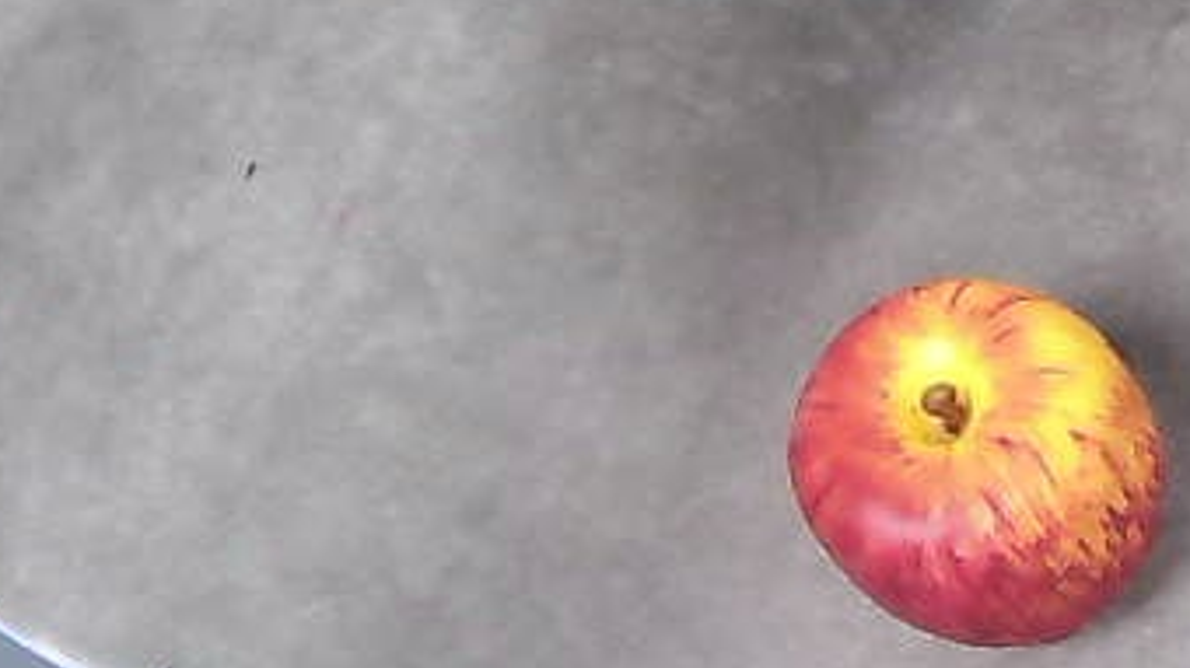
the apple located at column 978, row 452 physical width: 2.6 in.
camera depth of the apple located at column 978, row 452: 11.6 in.
